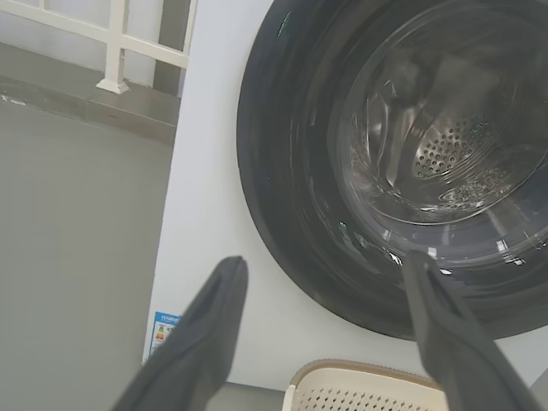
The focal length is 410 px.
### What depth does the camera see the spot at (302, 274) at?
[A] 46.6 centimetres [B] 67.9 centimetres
[A]

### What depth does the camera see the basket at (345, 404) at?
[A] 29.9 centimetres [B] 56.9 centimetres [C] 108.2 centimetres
[B]

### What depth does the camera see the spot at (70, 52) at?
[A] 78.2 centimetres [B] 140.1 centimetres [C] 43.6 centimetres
[B]

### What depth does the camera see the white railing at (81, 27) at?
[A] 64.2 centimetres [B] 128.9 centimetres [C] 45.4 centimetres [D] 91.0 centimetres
[B]

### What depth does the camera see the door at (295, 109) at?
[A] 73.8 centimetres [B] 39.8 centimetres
[B]

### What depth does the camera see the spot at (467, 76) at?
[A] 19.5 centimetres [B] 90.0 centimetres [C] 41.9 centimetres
[C]

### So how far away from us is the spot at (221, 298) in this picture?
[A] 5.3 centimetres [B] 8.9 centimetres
[B]

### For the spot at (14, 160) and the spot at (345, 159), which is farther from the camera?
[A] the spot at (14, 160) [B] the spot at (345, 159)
[A]

